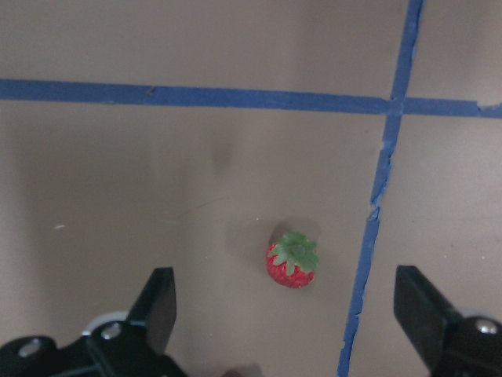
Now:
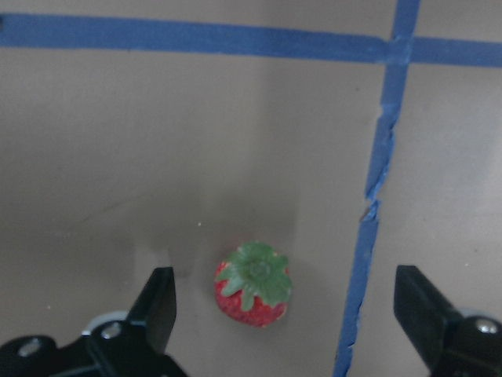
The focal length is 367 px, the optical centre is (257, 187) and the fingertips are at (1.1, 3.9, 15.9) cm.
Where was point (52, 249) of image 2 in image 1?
[164, 231]
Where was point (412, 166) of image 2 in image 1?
[404, 183]
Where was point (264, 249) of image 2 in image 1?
[301, 236]
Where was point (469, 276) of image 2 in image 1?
[447, 265]
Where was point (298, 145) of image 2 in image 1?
[325, 167]
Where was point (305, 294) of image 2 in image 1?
[325, 272]
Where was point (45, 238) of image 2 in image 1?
[160, 224]
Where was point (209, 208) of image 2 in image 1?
[263, 208]
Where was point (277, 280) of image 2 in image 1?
[310, 257]
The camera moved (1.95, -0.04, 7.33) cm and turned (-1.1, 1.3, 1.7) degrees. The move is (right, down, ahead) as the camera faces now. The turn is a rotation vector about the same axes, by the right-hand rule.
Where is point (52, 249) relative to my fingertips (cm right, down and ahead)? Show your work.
In image 1: (164, 231)
Lens distortion: small
With the camera's turn undone = (164, 231) rotated by (1.1, -1.3, -1.7) degrees = (157, 227)
Parallax in x = 157 - 52 = 105 px
Pixels from centre = 157 - 257 = -100 px
Depth = (focal length × move right - pixels from centre × move ahead) / parallax = (367 × 1.95 - (-100) × 7.33) / 105 = (715.65 - (-733)) / 105 = 1448.65 / 105 = 13.8 cm
Right of the camera = (x - centre x) × depth / focal length = (52 - 257) × 13.8 / 367 = -7.7 cm
Down from the camera = (y - centre y) × depth / focal length = (249 - 187) × 13.8 / 367 = 2.3 cm
Offset = (right, down, depth) - fingertips = (-7.7, 2.3, 13.8) - (1.1, 3.9, 15.9) = (-8.8, -1.6, -2.1) cm
Between the fingers? no
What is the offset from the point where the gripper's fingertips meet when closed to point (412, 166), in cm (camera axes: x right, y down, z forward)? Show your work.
In image 1: (404, 183)
Lens distortion: small
With the camera's turn undone = (404, 183) rotated by (1.1, -1.3, -1.7) degrees = (394, 172)
Parallax in x = 394 - 412 = -18 px
Pixels from centre = 394 - 257 = 137 px
Depth = (focal length × move right - pixels from centre × move ahead) / parallax = (367 × 1.95 - 137 × 7.33) / (-18) = (715.65 - 1004.21) / (-18) = -288.56 / (-18) = 16.0 cm
Right of the camera = (x - centre x) × depth / focal length = (412 - 257) × 16.0 / 367 = 6.8 cm
Down from the camera = (y - centre y) × depth / focal length = (166 - 187) × 16.0 / 367 = -0.9 cm
Offset = (right, down, depth) - fingertips = (6.8, -0.9, 16.0) - (1.1, 3.9, 15.9) = (5.7, -4.8, 0.1) cm
Between the fingers? no
